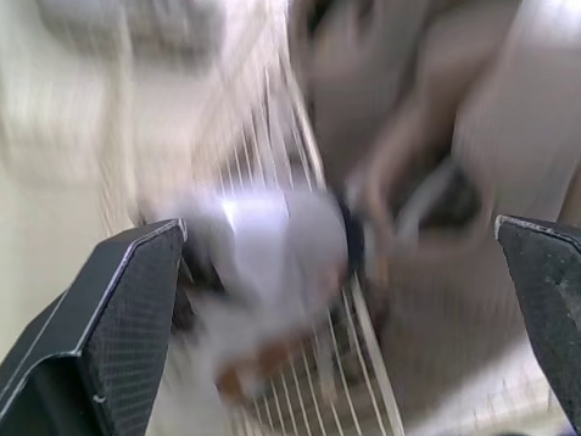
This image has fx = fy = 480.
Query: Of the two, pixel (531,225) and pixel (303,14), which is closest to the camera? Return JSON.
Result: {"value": "pixel (531,225)"}
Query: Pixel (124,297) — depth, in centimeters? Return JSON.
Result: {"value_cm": 7.3}
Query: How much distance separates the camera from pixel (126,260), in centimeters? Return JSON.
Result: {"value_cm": 7.6}
